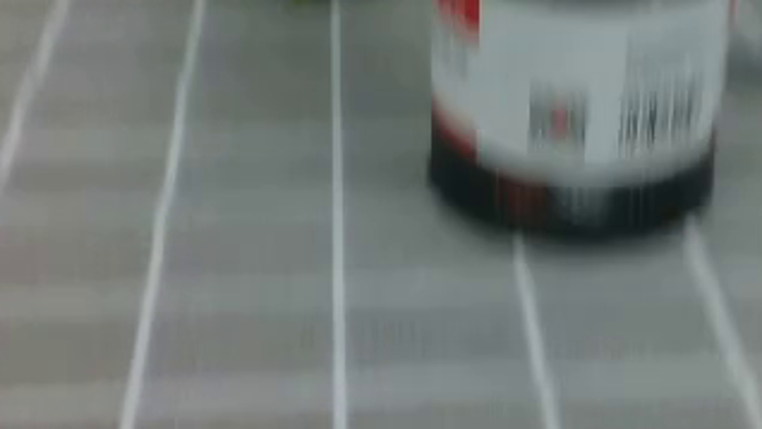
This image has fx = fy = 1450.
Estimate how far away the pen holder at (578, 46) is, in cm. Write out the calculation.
True span ≈ 7.7 cm
Edges: (432, 60), (724, 78)
Span in the image = √((724 − 432)² + (78 − 60)²) = 293 px
Depth = focal length × true span ÷ span in the image = 1450 × 7.7 ÷ 293 = 38.1 cm
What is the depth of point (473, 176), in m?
0.393
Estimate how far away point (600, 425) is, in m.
0.335
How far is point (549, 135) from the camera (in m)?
0.373
